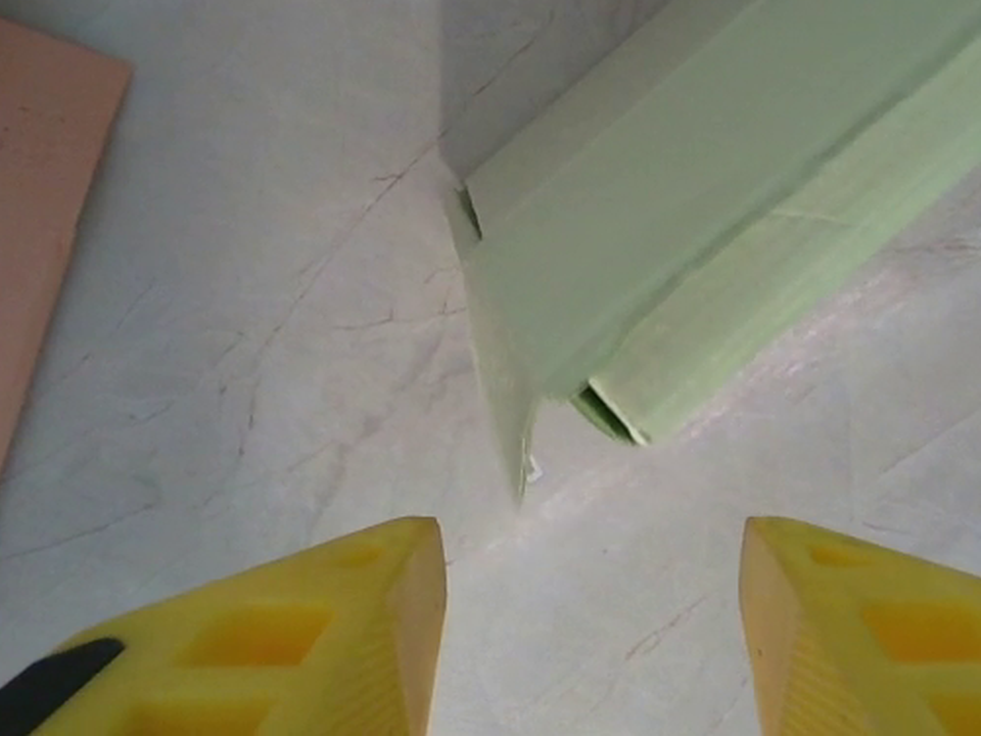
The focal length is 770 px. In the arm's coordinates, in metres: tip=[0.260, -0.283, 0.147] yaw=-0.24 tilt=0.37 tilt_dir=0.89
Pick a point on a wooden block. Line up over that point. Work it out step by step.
Wooden block: pixel (46, 94)
Spot straight below the gripper: (513, 339)
Error right in the picture ≈ -0.114 m
Error up in the picture ≈ 0.068 m
Picture right, in the arm's axes = (cos(yaw), sin(yaw)) = (cos(-0.24), sin(-0.24)) = (0.971, -0.238)
Picture up, in the arm's axes = (-sin(yaw), cos(yaw)) = (0.238, 0.971)
Move = error right × picture right + error up × picture up = -0.114 × (0.971, -0.238) + 0.068 × (0.238, 0.971) = (-0.095, 0.093) m
Target = tip + move = (0.260, -0.283) + (-0.095, 0.093) = (0.165, -0.190) m
Length of the move = √((-0.095)² + 0.093²) = 0.133 m
Lined up to begin with (within 0.02 m)? 0.133 ≥ 0.02, so no
